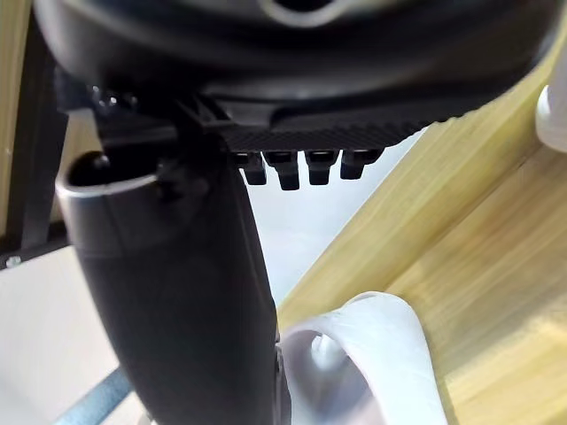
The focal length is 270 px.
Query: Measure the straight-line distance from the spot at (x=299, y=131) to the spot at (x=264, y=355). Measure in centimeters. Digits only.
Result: 6.1
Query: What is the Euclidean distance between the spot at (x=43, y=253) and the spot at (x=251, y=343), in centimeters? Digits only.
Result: 37.3
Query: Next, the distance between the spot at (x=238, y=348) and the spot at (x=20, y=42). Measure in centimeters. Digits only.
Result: 27.6
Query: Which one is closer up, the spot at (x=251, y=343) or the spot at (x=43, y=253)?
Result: spot at (x=251, y=343)
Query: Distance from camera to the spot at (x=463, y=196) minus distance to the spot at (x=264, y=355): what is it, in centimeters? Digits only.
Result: 10.9
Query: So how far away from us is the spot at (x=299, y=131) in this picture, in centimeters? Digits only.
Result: 6.2
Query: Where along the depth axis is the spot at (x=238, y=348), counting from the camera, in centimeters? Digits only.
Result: 6.6
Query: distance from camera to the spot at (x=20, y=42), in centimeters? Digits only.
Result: 18.6
